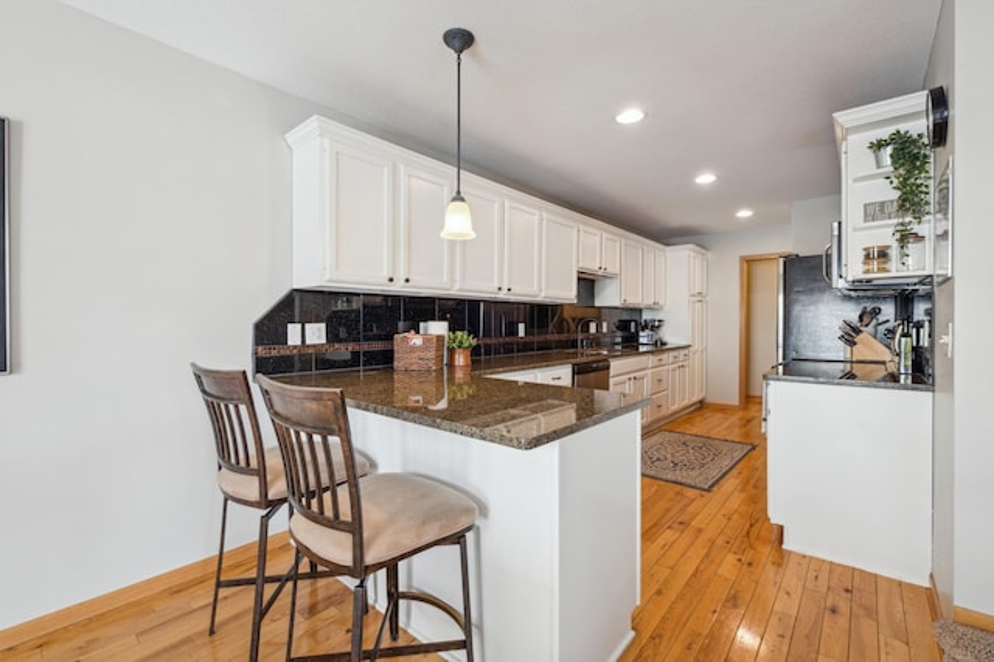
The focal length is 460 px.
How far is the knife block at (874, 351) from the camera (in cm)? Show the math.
Endpoints: (850, 347), (897, 360)
Actual size ≈ 33.5 cm
Apparent size = √((897 − 850)² + (360 − 347)²) = 49 px
Distance = focal length × actual size ÷ apparent size = 460 × 33.5 ÷ 49 = 314.5 cm
